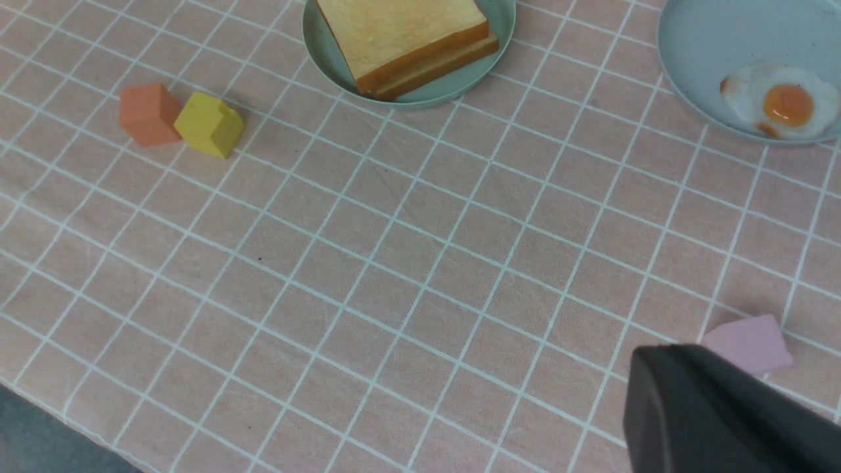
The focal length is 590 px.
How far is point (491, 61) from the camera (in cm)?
51.5
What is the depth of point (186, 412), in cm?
42.9
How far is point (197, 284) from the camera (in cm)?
46.6
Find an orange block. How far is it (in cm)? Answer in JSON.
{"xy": [150, 107], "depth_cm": 48.7}
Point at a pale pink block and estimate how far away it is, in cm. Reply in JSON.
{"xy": [746, 340], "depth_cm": 38.5}
